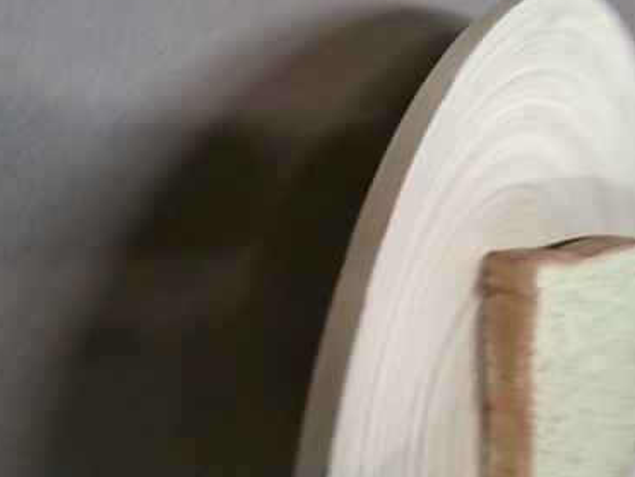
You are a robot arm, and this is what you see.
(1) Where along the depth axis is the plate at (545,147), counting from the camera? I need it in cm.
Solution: roughly 23 cm
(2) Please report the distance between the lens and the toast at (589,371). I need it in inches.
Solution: roughly 9 in
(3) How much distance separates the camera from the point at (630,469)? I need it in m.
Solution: roughly 0.30 m
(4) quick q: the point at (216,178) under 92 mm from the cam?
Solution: no
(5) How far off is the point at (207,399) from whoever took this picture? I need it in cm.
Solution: roughly 17 cm
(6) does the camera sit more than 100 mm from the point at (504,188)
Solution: yes
